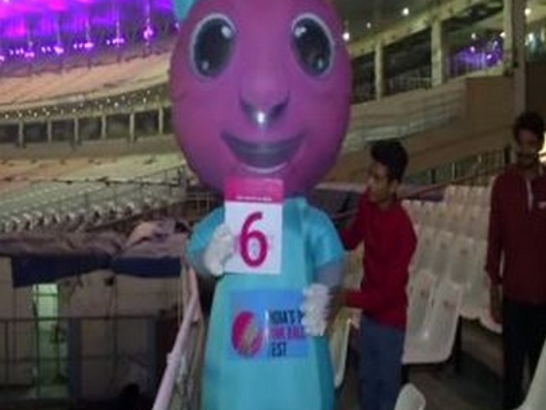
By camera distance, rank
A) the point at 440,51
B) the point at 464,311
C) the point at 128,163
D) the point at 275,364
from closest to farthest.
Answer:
the point at 275,364
the point at 464,311
the point at 440,51
the point at 128,163

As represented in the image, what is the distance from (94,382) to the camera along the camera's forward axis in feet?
31.9

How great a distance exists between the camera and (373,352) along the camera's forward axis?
12.4 ft

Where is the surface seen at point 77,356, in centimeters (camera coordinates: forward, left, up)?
(963, 218, -169)

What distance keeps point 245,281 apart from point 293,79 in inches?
33.3

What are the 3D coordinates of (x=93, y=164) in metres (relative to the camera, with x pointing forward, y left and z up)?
(33.97, 7.10, 1.60)

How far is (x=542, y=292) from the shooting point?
3926mm

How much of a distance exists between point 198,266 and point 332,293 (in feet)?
1.86

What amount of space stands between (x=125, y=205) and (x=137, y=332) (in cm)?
1009

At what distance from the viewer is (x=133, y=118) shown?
35.2m

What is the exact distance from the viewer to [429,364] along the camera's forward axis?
537 cm

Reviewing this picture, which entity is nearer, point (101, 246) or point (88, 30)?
point (101, 246)

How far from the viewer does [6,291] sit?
33.0 ft

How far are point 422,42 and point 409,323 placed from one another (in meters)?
21.0

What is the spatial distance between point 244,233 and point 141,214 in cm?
1433

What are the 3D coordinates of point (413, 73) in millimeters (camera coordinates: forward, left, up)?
(24944, -4103, 3847)

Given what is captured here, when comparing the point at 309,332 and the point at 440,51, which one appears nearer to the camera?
the point at 309,332

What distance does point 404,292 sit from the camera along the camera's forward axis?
12.2 ft

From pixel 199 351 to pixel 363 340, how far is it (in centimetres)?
118

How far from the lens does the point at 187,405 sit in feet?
12.4

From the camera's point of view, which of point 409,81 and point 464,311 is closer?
point 464,311

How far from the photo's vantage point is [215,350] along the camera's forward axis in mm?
3527

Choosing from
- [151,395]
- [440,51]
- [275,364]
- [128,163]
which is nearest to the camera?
[275,364]
